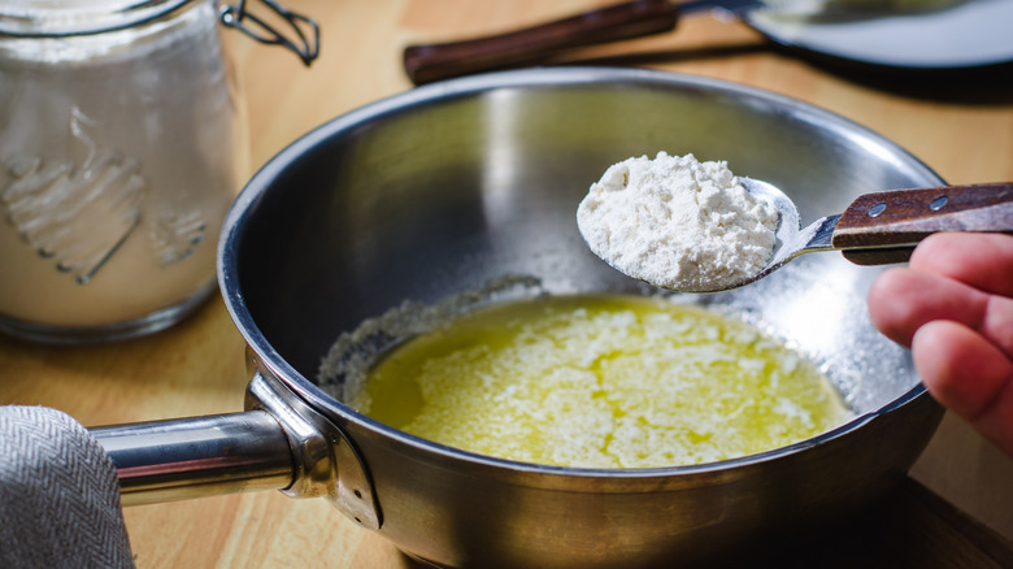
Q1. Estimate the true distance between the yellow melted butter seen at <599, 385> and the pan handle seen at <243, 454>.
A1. Approx. 13.3 cm.

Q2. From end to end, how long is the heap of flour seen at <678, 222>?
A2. Approx. 5.2 cm.

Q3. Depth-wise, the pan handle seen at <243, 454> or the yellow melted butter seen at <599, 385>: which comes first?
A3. The pan handle.

